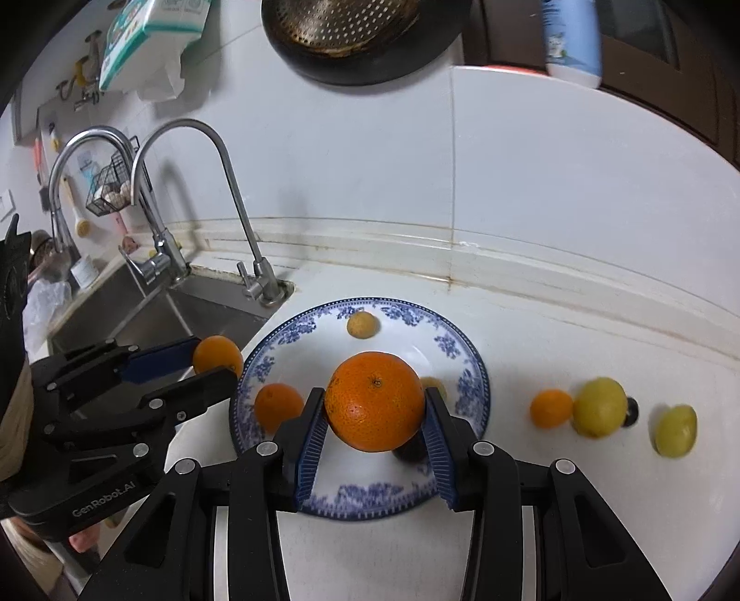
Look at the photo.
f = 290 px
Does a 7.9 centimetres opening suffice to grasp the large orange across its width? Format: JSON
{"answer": true}
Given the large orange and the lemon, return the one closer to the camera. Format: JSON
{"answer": "large orange"}
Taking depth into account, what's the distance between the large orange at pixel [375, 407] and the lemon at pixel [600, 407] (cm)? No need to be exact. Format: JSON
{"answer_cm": 17}
